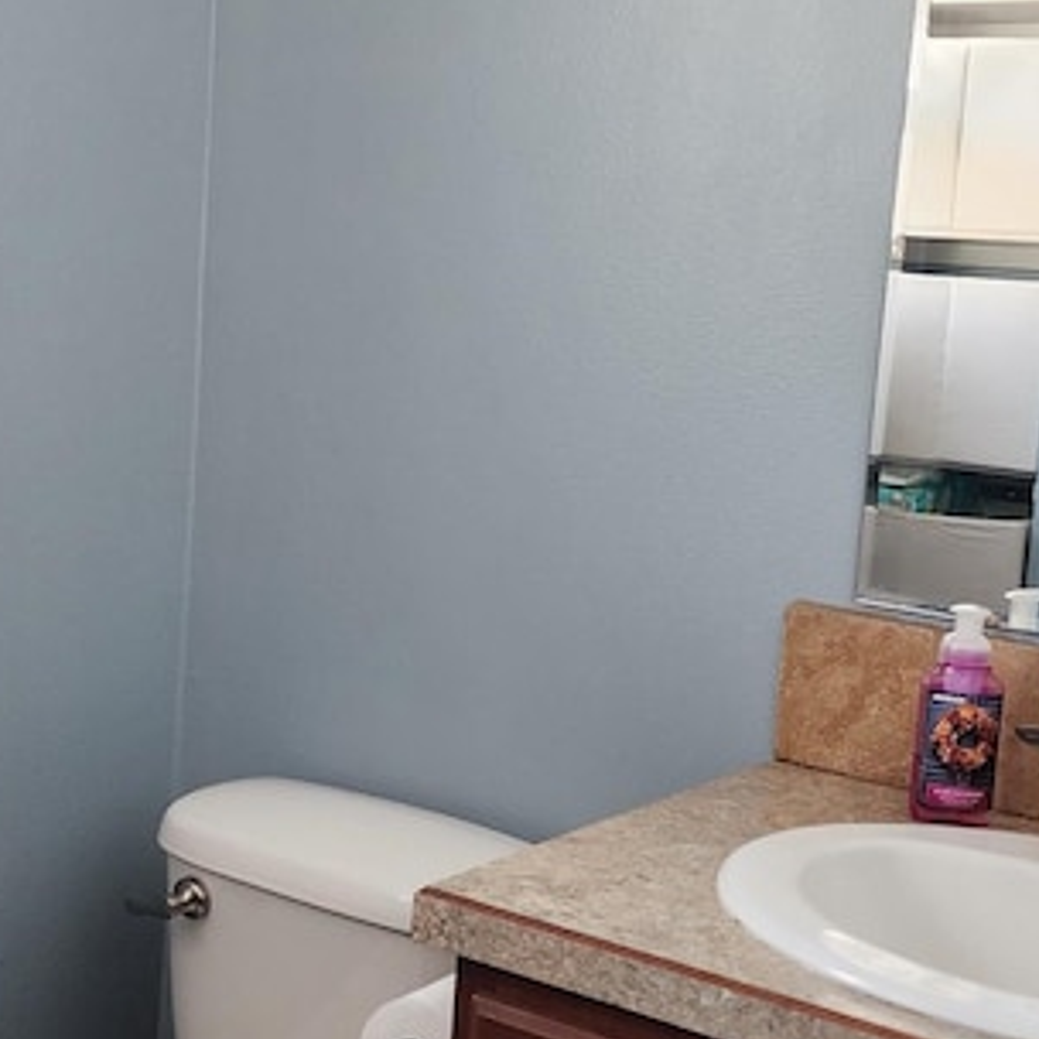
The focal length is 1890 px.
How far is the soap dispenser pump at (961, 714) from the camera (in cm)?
155.8
